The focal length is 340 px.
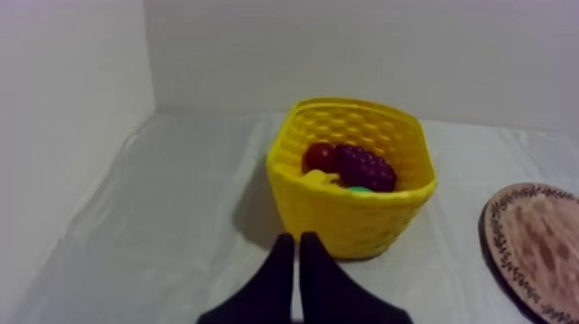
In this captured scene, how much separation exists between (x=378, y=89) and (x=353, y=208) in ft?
1.386

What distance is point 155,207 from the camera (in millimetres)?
464

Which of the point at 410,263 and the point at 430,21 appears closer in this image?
the point at 410,263

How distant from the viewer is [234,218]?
0.439 metres

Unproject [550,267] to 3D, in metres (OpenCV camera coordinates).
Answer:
(0.354, 0.139, 0.331)

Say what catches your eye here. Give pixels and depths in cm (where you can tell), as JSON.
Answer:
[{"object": "yellow basket", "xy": [345, 220], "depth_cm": 33.0}, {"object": "small red fruit", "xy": [320, 157], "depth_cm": 49.2}, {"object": "banana", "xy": [320, 179]}]

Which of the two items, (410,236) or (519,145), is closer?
(410,236)

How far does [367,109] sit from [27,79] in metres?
0.489

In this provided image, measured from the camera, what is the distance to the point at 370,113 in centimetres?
49.4

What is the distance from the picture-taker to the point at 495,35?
1.865 feet

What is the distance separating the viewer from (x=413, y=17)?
58.0cm

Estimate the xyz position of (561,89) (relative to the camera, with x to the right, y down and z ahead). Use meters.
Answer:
(0.665, -0.185, 0.597)

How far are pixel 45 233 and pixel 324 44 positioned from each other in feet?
1.937

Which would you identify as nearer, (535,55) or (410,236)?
(410,236)

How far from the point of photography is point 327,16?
599 mm

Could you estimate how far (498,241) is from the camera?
378 mm

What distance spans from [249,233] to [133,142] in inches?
14.14

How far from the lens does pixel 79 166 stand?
0.454 metres
